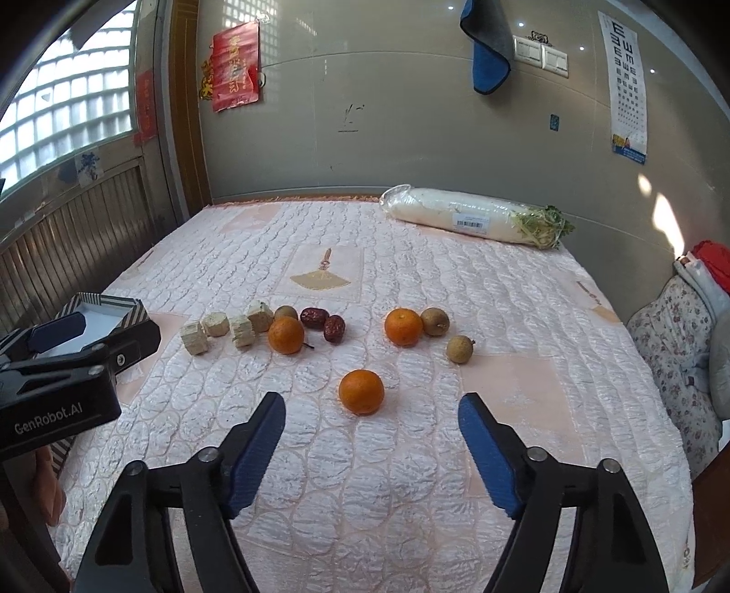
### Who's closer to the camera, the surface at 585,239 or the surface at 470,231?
surface at 470,231

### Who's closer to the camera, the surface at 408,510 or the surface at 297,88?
surface at 408,510

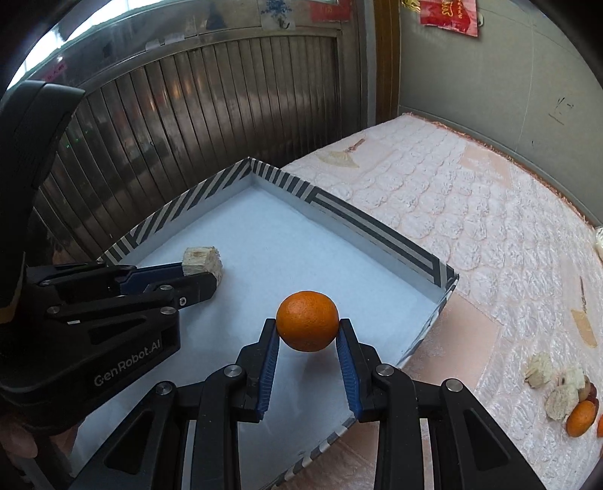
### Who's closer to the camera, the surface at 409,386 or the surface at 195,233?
surface at 409,386

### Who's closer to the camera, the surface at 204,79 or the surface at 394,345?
surface at 394,345

